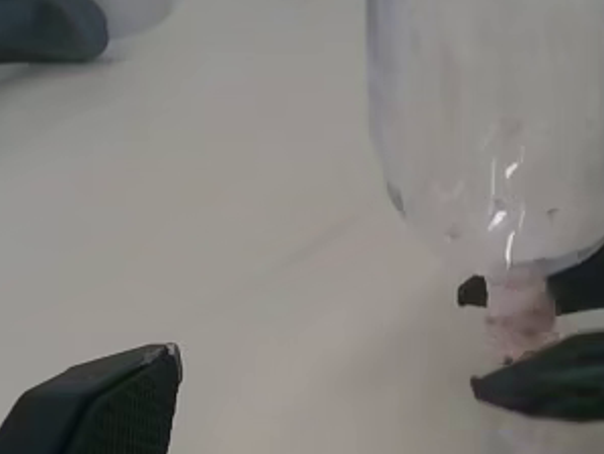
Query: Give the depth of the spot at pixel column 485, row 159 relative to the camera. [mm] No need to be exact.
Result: 171 mm.
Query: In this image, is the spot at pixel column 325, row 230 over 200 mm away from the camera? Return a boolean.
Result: True
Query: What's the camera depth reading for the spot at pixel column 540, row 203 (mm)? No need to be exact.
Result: 172 mm.
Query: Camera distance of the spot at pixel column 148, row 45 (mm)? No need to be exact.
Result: 607 mm.
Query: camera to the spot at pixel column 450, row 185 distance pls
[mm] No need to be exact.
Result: 176 mm.
